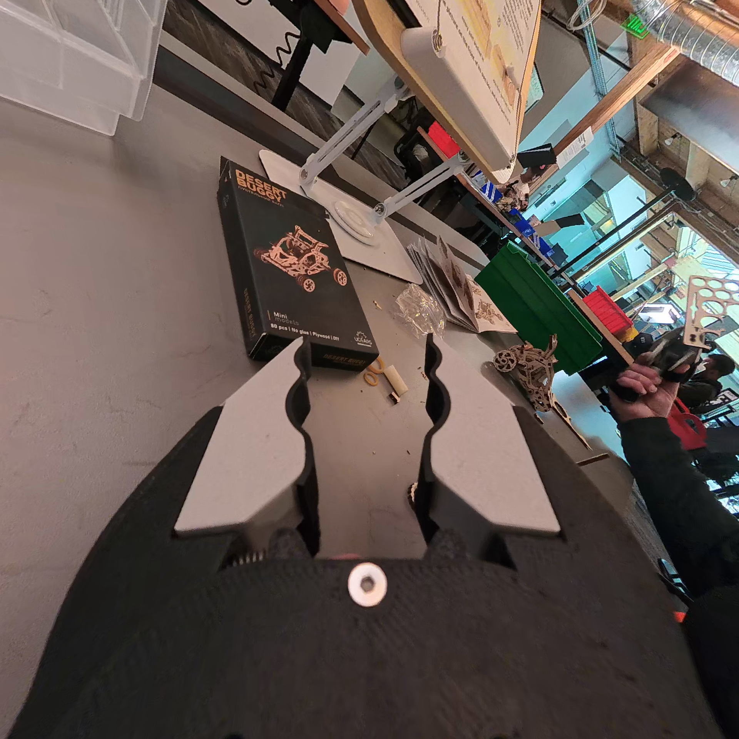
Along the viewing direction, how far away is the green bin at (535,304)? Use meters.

0.612 meters

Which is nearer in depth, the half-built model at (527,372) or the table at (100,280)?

The table

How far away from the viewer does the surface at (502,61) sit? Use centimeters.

34.4 centimeters

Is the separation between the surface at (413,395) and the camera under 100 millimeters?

No

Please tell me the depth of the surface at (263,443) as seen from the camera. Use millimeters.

79 millimeters

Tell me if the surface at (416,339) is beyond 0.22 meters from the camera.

Yes

